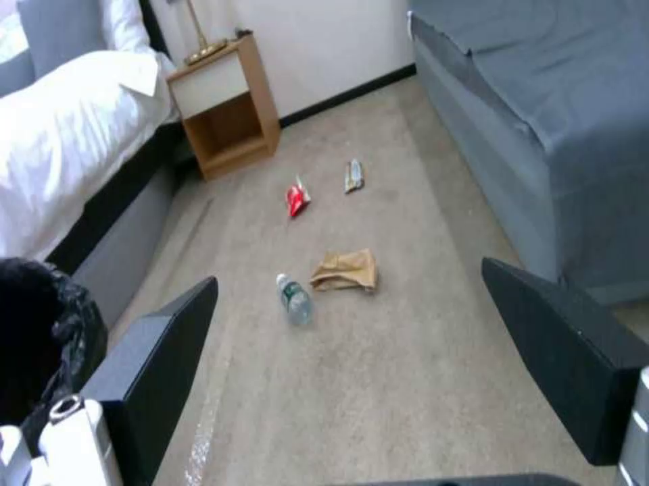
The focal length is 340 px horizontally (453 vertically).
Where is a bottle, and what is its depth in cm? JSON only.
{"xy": [296, 301], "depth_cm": 80.9}
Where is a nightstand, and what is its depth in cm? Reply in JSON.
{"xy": [222, 95], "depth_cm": 162.8}
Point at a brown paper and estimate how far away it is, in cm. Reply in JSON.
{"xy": [348, 271], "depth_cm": 84.9}
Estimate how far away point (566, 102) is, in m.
0.481
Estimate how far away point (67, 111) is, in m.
1.098
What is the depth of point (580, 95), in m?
0.483
